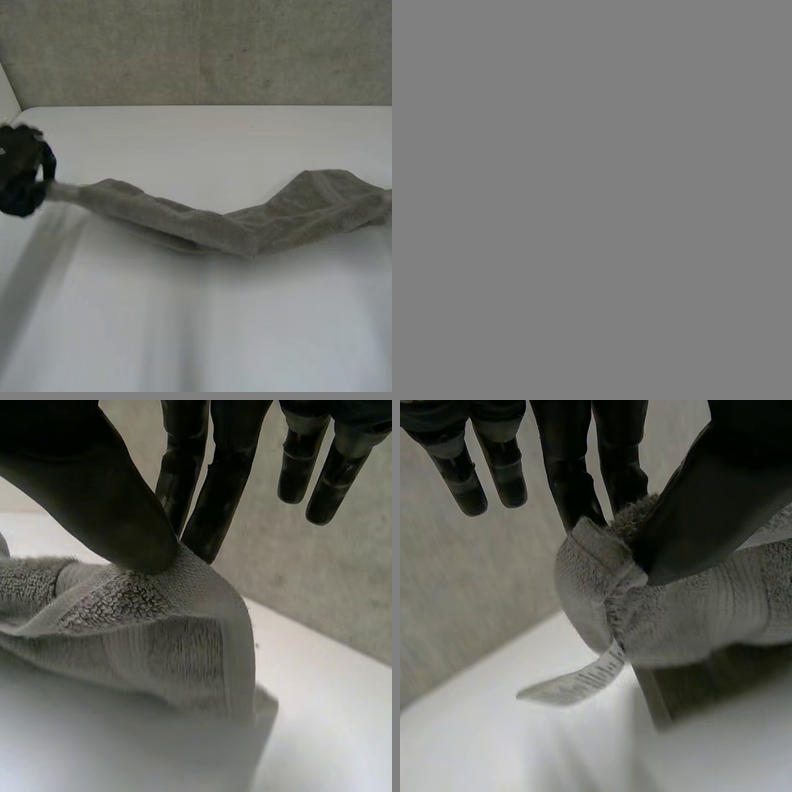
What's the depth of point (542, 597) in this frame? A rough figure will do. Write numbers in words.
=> seventy-four centimetres
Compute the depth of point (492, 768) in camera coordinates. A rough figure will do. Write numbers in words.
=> thirty-eight centimetres
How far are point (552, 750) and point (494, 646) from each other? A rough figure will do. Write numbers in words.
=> forty-one centimetres
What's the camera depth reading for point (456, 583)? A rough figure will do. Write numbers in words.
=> sixty-seven centimetres
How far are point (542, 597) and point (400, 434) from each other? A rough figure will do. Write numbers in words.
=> forty centimetres
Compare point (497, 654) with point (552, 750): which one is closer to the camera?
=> point (552, 750)
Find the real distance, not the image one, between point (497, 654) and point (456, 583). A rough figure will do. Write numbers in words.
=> seventeen centimetres
